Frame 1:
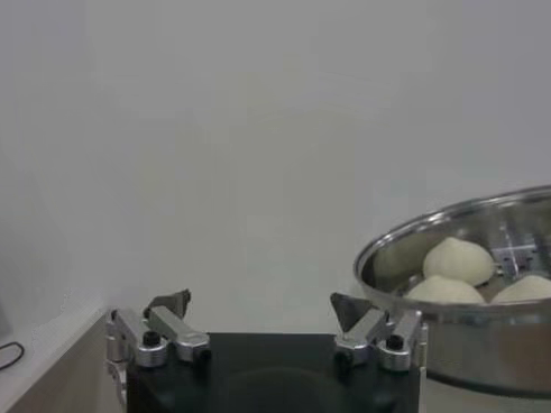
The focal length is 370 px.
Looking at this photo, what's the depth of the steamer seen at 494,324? Around 10.5 in.
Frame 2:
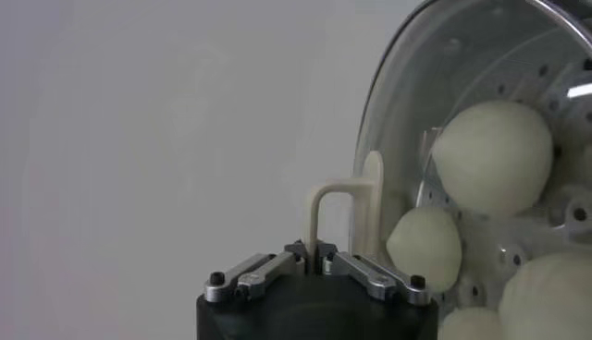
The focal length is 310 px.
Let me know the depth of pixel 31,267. Around 18.1 in.
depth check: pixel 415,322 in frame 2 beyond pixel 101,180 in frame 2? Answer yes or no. No.
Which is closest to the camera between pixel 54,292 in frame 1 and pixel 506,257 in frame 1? Pixel 506,257 in frame 1.
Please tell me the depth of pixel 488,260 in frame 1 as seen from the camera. Around 18.0 in.
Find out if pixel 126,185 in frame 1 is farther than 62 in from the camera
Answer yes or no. No.
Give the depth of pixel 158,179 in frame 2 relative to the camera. Around 19.2 in.
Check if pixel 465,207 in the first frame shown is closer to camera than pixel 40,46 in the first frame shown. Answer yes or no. Yes.
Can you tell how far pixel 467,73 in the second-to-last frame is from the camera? Around 26.6 in.
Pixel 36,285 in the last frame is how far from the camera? Around 18.2 in.
